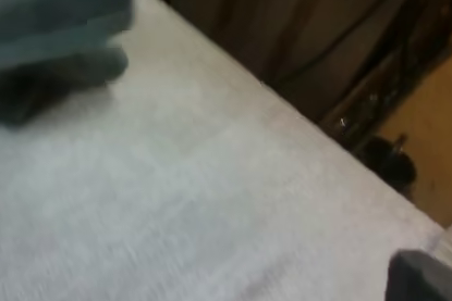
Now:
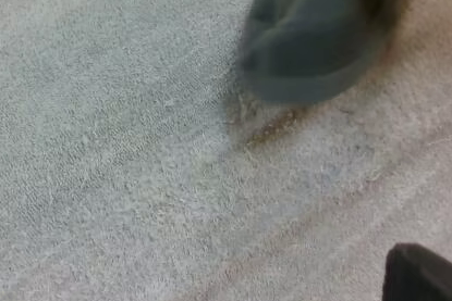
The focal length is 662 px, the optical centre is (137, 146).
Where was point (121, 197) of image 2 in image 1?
out of view
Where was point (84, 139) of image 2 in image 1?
out of view
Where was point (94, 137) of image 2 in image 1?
out of view
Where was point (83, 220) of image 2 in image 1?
out of view
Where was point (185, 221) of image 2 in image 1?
out of view
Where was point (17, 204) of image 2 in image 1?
out of view
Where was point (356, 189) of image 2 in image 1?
out of view
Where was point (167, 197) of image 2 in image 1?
out of view
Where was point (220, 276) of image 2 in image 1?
out of view
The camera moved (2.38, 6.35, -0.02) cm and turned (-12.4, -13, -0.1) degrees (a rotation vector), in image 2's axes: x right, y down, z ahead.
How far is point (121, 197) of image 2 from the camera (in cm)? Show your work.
Same point in image 1: out of view, so can't triangulate
Estimated depth ≈ 42.1 cm
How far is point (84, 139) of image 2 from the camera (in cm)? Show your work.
Same point in image 1: out of view, so can't triangulate
Estimated depth ≈ 44.0 cm
